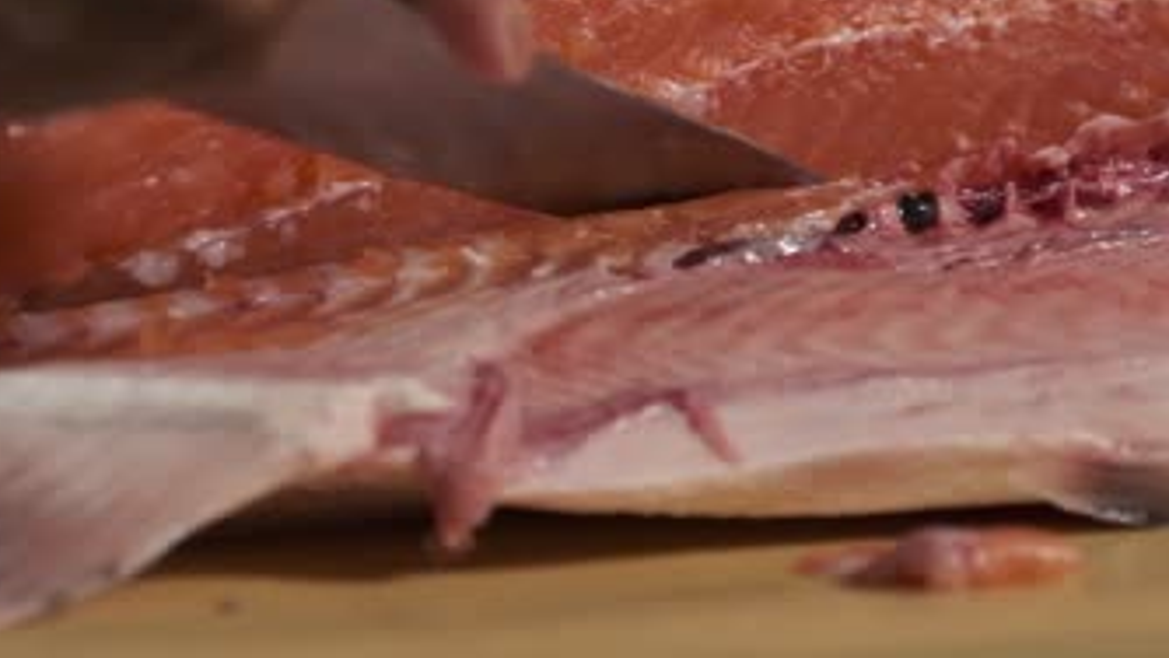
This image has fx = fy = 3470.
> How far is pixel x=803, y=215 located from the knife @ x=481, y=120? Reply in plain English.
Approximately 4.3 inches.
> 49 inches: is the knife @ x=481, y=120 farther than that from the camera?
no
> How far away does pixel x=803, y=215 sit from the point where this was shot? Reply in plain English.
It's 33.1 inches away.
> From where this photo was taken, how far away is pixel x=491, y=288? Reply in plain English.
Its depth is about 31.6 inches.
